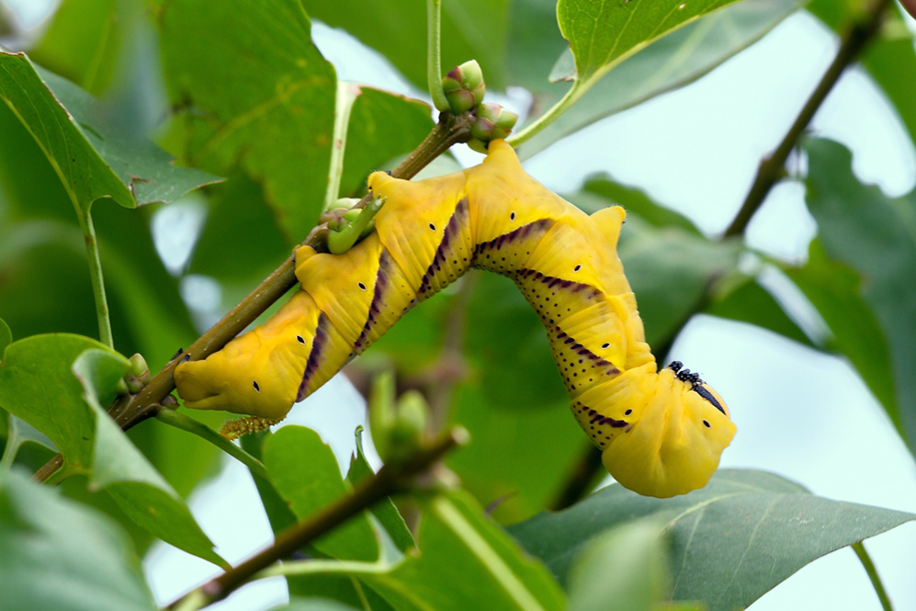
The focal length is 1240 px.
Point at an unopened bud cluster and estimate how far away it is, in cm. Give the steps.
Location: (472, 98)
Endpoints: (454, 67), (497, 138)
Span in the image = √((497 − 454)² + (138 − 67)²) = 83 px
Real span ≈ 1.4 cm
Depth = focal length × real span ÷ span in the image = 1240 × 1.4 ÷ 83 = 20.9 cm
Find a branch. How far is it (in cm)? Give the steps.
Location: (261, 296)
Endpoints: (37, 480), (470, 116)
Span in the image = √((470 − 37)² + (480 − 116)²) = 566 px
Real span ≈ 9.5 cm
Depth = focal length × real span ÷ span in the image = 1240 × 9.5 ÷ 566 = 20.8 cm
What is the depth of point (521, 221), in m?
0.238
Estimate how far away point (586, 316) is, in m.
0.244
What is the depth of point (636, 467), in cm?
23.4
